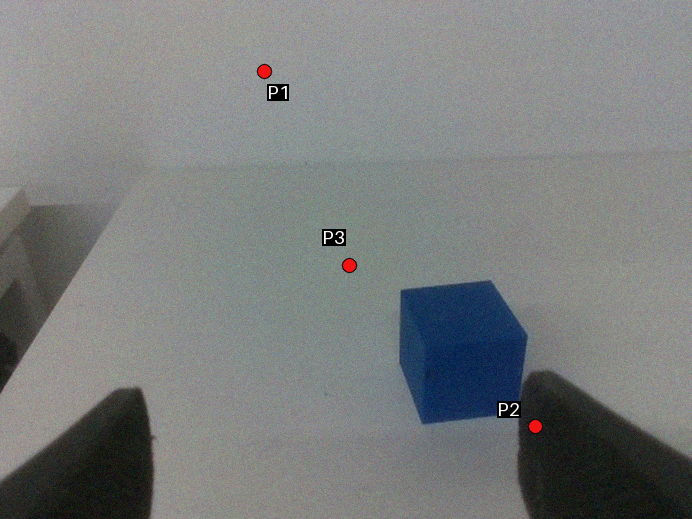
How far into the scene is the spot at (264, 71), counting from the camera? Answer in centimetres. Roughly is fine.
60 cm.
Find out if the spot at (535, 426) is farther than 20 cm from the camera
No.
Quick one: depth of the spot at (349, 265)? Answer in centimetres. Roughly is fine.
48 cm.
